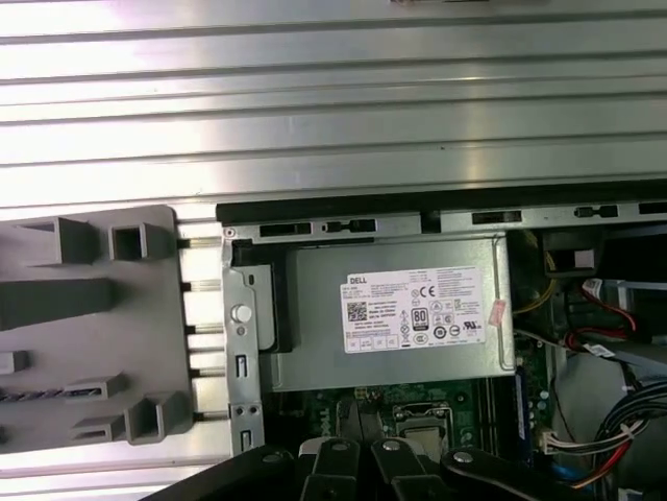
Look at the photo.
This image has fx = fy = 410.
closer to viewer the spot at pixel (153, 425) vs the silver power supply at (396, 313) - the silver power supply at (396, 313)
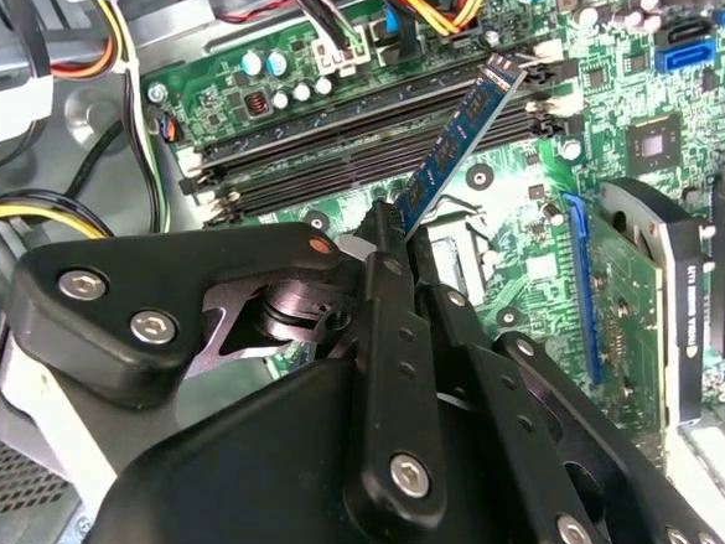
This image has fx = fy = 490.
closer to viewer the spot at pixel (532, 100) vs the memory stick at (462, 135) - the memory stick at (462, 135)
